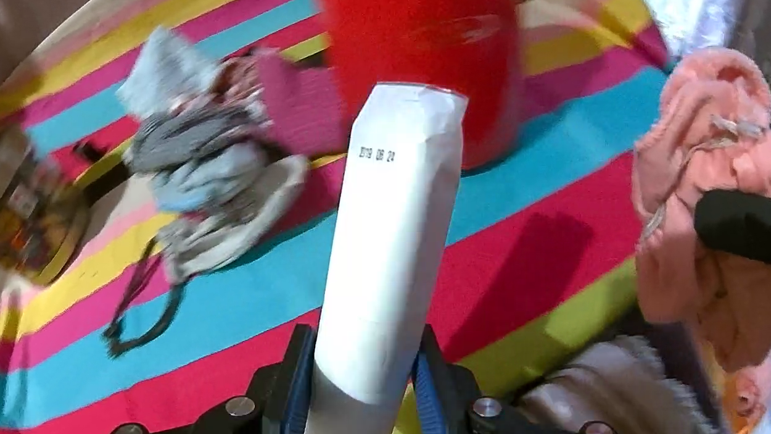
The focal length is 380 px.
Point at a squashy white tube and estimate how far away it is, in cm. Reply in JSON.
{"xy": [389, 265], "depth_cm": 9.9}
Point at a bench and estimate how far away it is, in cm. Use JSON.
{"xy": [219, 333], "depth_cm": 23.7}
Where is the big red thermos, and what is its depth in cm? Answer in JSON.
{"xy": [417, 12], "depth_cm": 17.3}
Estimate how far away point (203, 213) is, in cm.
27.0
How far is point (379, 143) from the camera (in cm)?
9.9
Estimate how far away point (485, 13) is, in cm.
17.7
